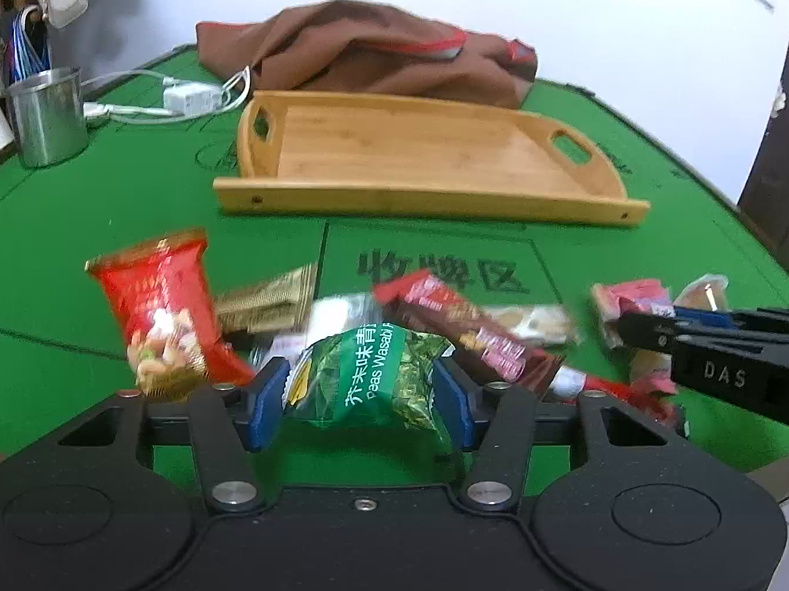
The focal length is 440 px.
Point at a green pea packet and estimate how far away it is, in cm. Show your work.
Pixel: (368, 376)
Opposite edges: (364, 426), (369, 324)
Size in the image = sqrt((369 - 364)^2 + (426 - 324)^2) = 102 px
True size: about 3.5 cm
Depth = focal length * true size / size in the image = 440 * 3.5 / 102 = 15.1 cm
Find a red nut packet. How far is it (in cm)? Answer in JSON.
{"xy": [155, 284], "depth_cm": 17.1}
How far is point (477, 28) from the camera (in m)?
0.87
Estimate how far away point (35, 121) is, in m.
0.33
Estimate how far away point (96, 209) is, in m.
0.30
